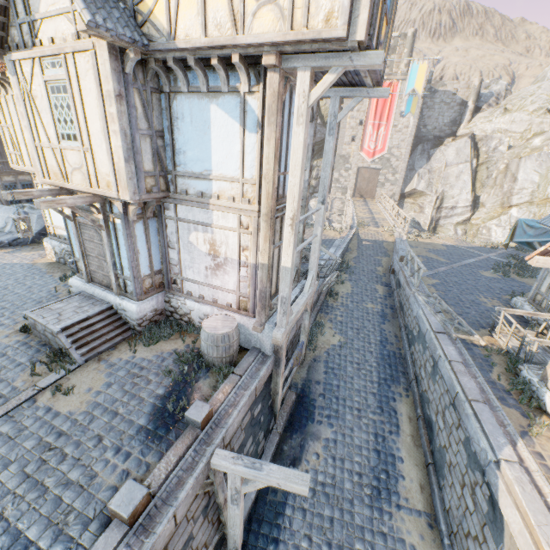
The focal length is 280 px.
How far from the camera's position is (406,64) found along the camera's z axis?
3503 cm

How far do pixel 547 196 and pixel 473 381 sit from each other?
29752 millimetres

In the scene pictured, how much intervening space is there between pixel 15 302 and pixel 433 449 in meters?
14.2

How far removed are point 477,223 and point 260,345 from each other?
34.6m

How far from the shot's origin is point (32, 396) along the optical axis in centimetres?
606

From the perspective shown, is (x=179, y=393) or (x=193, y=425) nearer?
(x=193, y=425)

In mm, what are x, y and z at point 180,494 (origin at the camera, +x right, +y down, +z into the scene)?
(-1543, 3599, 4508)

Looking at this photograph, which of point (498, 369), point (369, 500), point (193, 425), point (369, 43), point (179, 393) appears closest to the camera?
point (369, 43)

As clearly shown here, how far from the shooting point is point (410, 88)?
4617mm

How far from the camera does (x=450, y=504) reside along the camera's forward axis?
267 inches

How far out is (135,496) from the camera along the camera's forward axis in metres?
4.17

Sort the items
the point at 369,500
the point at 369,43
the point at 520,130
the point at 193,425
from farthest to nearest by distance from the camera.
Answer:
the point at 520,130
the point at 369,500
the point at 193,425
the point at 369,43

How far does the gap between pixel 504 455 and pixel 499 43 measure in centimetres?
11177

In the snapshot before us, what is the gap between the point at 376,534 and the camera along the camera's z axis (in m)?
6.80

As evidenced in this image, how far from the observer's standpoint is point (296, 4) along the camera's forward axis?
4363 millimetres

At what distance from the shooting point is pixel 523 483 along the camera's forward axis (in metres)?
4.96

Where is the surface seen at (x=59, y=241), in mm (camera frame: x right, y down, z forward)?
(-9510, -1500, 12148)

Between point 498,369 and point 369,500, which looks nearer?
point 369,500

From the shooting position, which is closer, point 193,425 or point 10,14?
point 193,425

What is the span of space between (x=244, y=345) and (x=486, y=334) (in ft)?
27.4

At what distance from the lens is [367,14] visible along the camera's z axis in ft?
13.6

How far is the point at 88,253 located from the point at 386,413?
434 inches

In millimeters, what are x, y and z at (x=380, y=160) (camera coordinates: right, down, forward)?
(13686, -14914, 35750)
